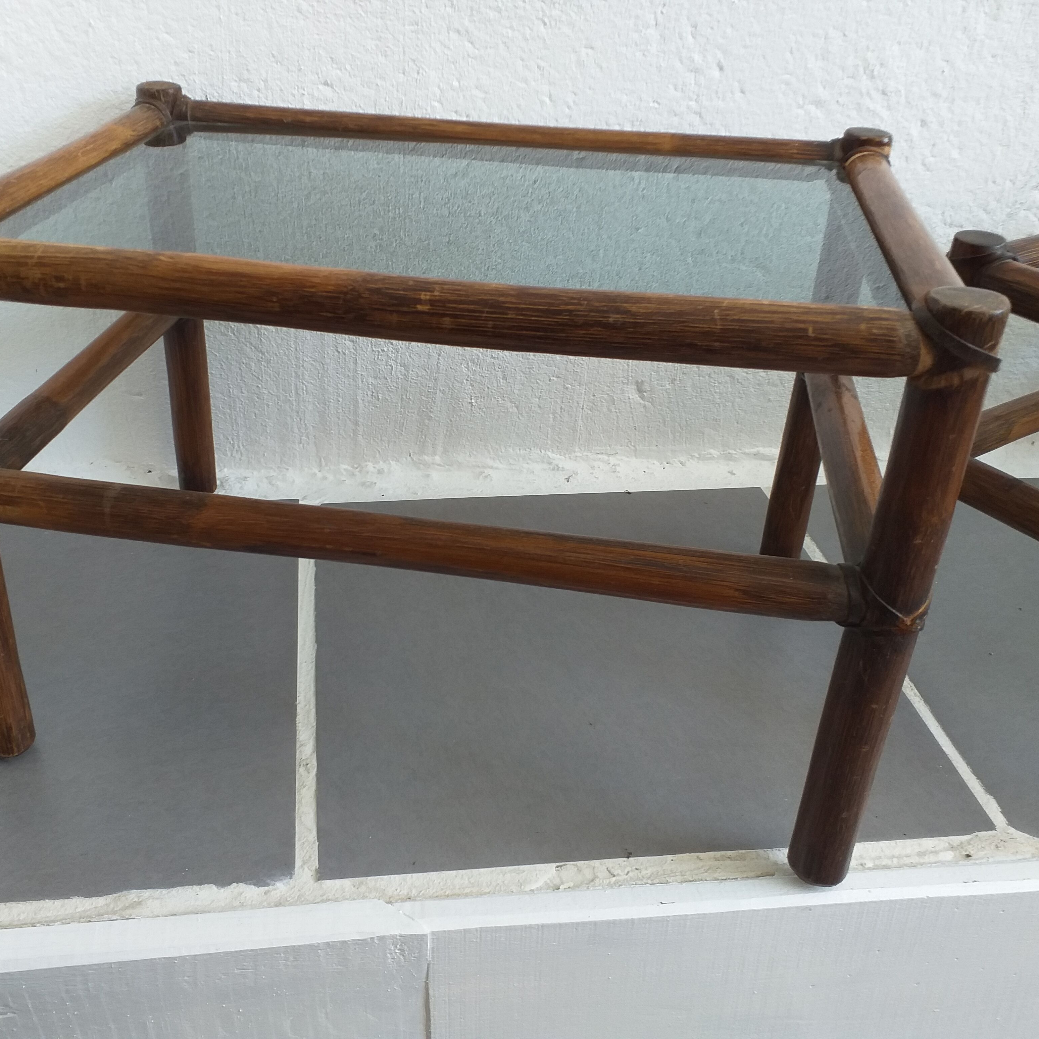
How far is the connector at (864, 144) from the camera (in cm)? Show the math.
Edges: (837, 145), (892, 141)
Actual size ≈ 4.1 cm
Size in the image = √((892 − 837)² + (145 − 141)²) = 55 px
Focal length ≈ 1080 px
Distance from the camera = focal length × actual size / size in the image = 1080 × 4.1 / 55 = 80.5 cm
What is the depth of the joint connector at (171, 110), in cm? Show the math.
Edges: (163, 80), (163, 147)
Actual size ≈ 5.5 cm
Size in the image = 147 − 80 = 67 px
Distance from the camera = focal length × actual size / size in the image = 1080 × 5.5 / 67 = 88.7 cm
